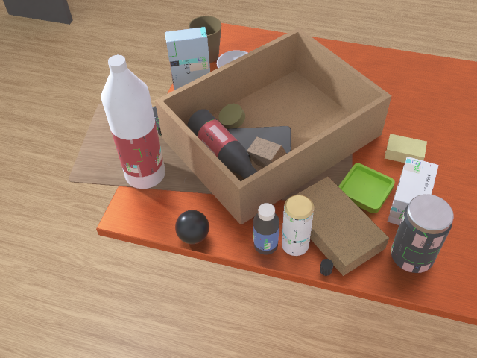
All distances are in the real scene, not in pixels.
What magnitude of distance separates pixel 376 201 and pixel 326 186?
0.112 m

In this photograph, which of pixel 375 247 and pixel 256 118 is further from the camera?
pixel 256 118

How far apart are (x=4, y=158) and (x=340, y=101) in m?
1.733

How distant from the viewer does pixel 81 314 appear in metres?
1.990

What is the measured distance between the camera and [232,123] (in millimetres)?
1240

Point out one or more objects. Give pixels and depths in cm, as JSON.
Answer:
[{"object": "ball", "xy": [191, 227], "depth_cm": 104.5}, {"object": "bottle", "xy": [266, 230], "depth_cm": 100.8}]

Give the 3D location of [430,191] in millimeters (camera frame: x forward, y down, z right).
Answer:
(1061, 24, 369)

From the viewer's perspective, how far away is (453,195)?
1.149 m

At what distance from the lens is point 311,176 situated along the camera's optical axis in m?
1.172

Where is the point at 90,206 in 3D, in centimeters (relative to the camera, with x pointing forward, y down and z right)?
(228.7, 11.3, -61.3)

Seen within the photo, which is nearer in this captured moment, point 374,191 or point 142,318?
point 374,191

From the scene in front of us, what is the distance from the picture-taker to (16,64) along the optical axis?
112.73 inches

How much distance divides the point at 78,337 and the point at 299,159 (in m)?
1.236

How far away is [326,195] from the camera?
3.625 feet

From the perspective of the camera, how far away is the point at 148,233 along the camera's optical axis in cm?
111.1

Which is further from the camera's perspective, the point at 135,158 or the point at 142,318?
the point at 142,318

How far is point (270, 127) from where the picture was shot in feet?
4.059

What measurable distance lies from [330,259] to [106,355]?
1.142m
